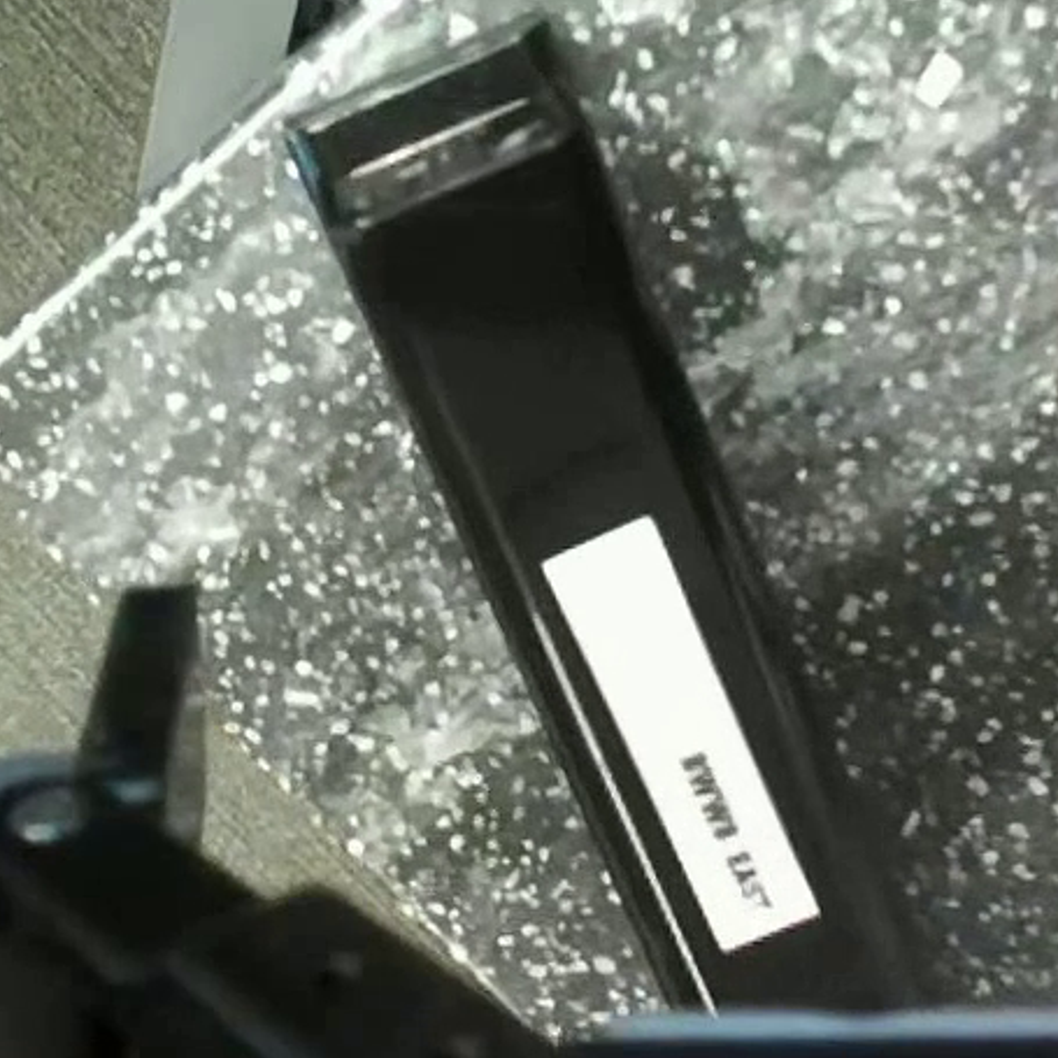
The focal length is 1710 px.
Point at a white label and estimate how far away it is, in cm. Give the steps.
Position in the image: (615, 582)
Edge pixels: (594, 537), (772, 934)
Span in the image = √((772 − 594)² + (934 − 537)²) = 435 px
True span ≈ 6.1 cm
Distance from the camera = focal length × true span / span in the image = 1710 × 6.1 / 435 = 24.0 cm
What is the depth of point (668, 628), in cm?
22.5
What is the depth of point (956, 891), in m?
0.26
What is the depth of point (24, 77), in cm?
106.2
